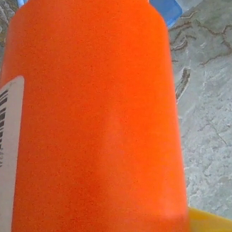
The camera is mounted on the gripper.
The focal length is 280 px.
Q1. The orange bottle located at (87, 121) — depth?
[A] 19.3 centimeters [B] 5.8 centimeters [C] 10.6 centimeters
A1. [B]

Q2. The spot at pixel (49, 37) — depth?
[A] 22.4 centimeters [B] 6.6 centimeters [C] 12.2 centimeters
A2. [B]

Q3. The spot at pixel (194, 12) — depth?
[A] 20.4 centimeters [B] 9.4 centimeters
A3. [A]

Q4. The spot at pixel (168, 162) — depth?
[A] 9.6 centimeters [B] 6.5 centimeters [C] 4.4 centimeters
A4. [B]

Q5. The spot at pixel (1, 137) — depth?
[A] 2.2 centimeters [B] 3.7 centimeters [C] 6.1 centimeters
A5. [C]

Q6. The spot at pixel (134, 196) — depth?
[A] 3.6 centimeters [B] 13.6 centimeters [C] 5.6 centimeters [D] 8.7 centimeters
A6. [C]

